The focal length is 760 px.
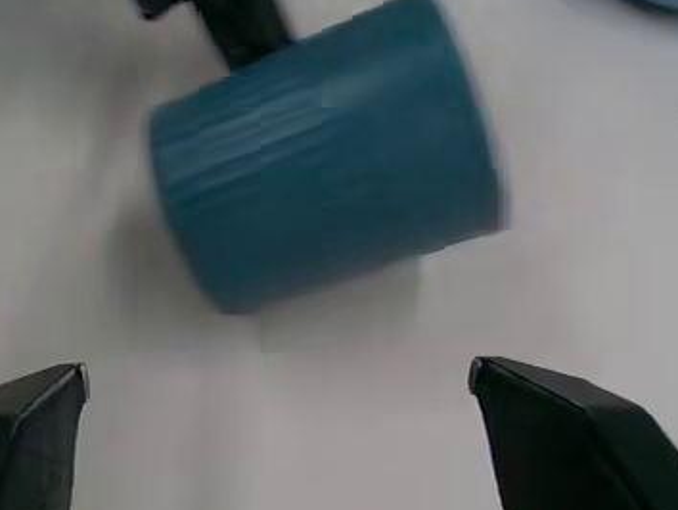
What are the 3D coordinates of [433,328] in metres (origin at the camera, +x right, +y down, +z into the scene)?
(0.034, 0.027, 0.278)

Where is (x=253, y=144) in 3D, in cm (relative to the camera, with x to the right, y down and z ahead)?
(-2.5, -3.1, 21.8)

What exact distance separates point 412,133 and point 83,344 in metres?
0.13

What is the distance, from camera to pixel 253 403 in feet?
0.82

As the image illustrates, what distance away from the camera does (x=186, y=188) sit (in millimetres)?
217

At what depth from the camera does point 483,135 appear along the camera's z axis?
22.2cm

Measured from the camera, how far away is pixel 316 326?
271mm

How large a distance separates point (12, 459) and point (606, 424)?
0.185 ft

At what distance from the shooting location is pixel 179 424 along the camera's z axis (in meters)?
0.24

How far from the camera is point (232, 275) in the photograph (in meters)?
0.23

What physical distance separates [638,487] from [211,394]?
0.646 ft

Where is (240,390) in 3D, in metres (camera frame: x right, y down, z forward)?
(-0.033, 0.046, 0.252)

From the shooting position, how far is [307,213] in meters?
0.22

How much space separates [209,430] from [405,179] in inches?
3.98

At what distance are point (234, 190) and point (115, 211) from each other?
8.6cm

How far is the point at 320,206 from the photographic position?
8.73 inches

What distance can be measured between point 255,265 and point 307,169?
32mm

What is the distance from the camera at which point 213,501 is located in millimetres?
227
